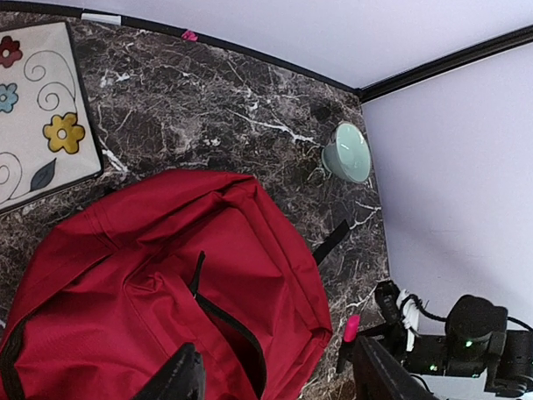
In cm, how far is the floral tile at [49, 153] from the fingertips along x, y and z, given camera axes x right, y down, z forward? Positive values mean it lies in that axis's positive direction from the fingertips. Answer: (-23.7, -9.9, 16.2)
